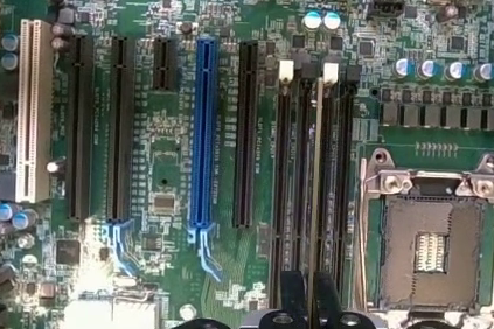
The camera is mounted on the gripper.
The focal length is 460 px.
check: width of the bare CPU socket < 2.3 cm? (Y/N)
N

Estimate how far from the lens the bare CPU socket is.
23.1 cm

